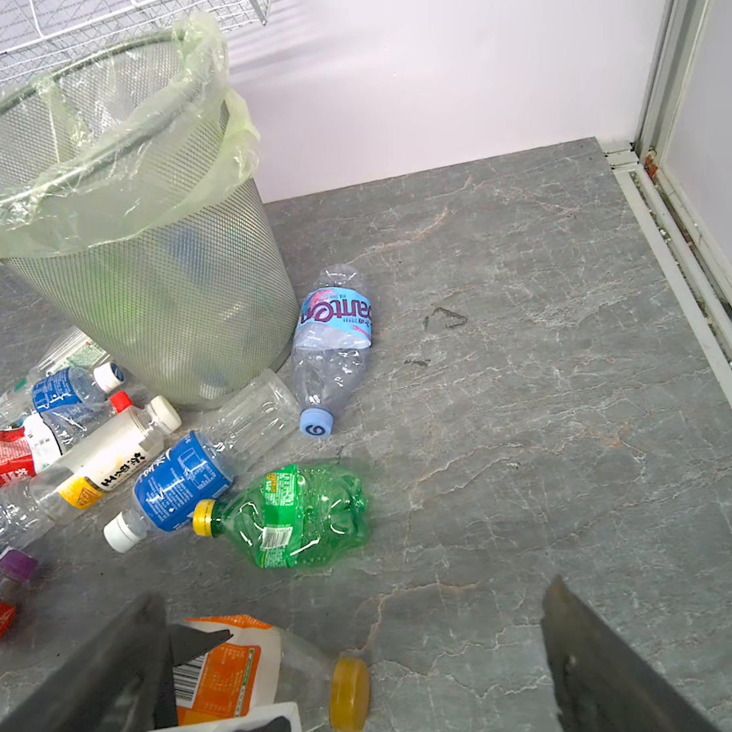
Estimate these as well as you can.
[request] Scanning the photo from its right edge to its left, does the centre come after or before the round pale-green bagged bin at pixel (x=89, y=181)? Answer in JSON.
[reply] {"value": "before"}
[request] Scanning the photo from its right edge to its left, does the centre come before or after the round pale-green bagged bin at pixel (x=89, y=181)? Answer in JSON.
[reply] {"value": "before"}
